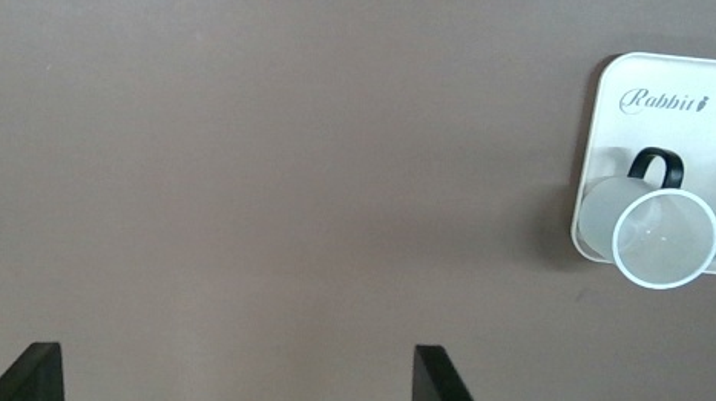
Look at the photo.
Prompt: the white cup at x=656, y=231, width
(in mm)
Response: 96 mm

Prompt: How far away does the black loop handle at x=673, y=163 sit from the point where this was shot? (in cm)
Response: 54.8 cm

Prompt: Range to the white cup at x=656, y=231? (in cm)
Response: 62.3 cm

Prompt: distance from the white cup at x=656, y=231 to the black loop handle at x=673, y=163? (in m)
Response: 0.110 m

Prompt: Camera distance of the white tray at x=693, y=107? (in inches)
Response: 23.9 in

